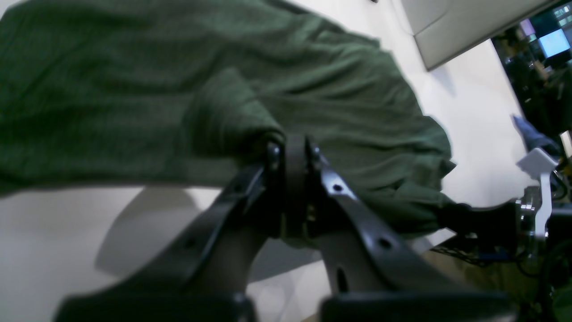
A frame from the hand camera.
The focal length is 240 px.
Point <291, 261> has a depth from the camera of 10.0 in.
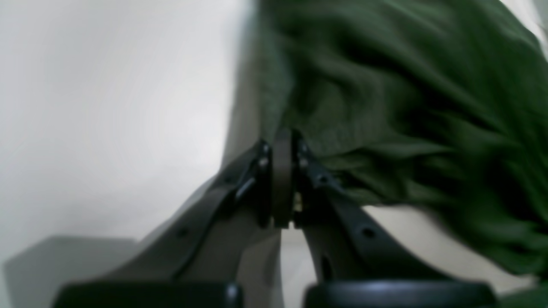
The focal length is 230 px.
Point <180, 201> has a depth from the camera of 4.4 in.
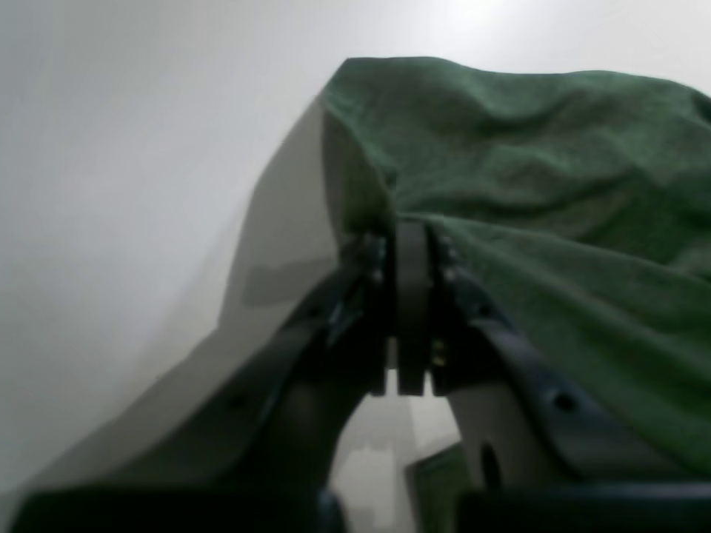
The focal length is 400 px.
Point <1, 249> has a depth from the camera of 5.5 in.
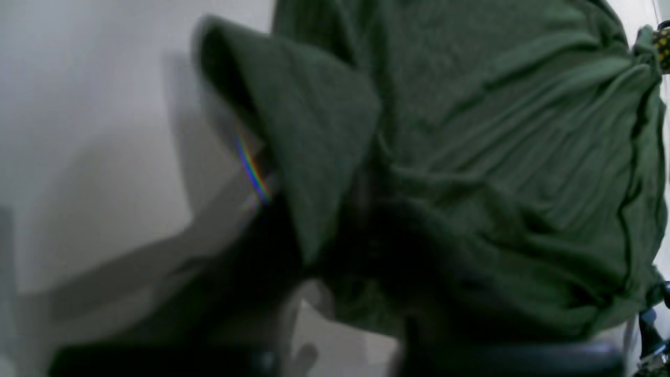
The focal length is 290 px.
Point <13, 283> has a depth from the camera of 3.0 in.
